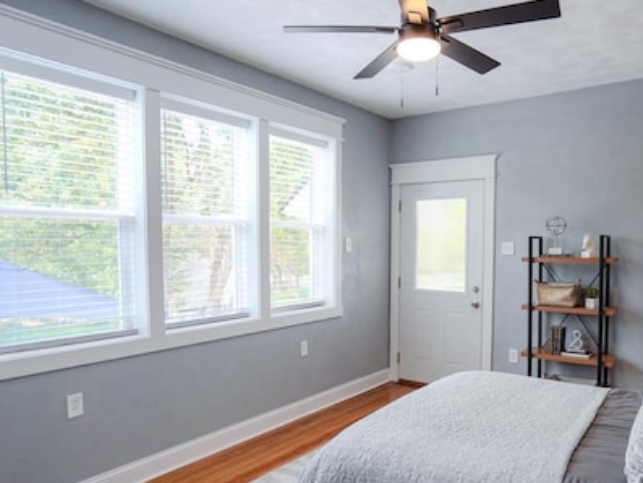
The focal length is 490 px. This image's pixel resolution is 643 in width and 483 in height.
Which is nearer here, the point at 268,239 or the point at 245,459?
the point at 245,459

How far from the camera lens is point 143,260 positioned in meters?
3.00

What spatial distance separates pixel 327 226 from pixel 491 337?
179 centimetres

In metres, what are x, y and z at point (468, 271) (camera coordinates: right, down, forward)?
(1.38, 0.29, 4.45)

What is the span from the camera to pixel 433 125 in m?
4.69

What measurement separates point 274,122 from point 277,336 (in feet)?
5.28

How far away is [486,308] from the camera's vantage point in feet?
14.2

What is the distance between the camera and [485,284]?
4.34m

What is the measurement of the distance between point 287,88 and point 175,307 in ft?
6.09

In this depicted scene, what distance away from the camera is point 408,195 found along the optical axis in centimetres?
485

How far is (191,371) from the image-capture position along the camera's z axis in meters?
3.20

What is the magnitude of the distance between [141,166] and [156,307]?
0.83 m

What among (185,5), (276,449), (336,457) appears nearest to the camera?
(336,457)

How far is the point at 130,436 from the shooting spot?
2.87m

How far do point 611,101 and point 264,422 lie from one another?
3.64 meters

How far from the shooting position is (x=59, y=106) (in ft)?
8.91

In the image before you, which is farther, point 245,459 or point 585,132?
point 585,132

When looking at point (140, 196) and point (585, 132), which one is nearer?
point (140, 196)

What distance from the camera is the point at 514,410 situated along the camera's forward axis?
6.37ft

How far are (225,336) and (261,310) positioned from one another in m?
0.36

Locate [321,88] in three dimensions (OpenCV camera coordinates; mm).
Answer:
(20, -1222, 4072)

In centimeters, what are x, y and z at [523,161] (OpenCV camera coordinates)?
(177, -69, 416)

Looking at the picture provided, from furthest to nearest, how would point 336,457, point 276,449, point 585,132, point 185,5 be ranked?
point 585,132 → point 276,449 → point 185,5 → point 336,457
